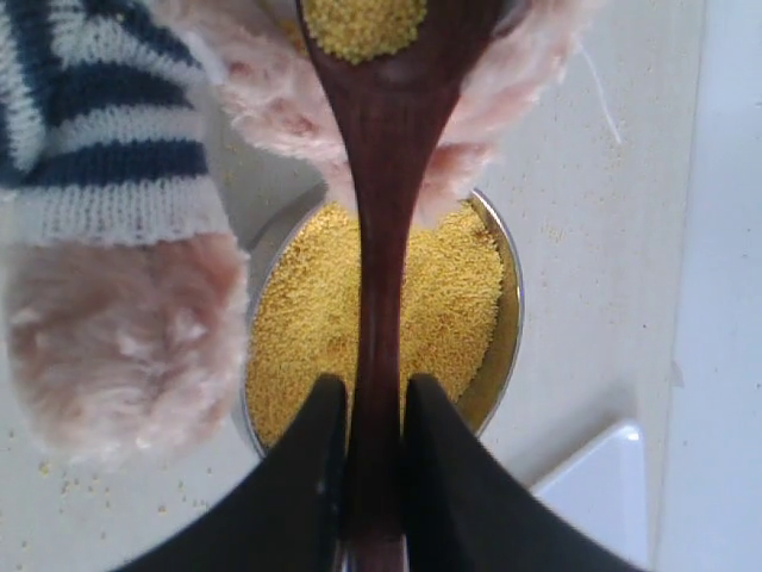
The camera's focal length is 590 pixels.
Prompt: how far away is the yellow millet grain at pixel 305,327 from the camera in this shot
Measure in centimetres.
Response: 23 cm

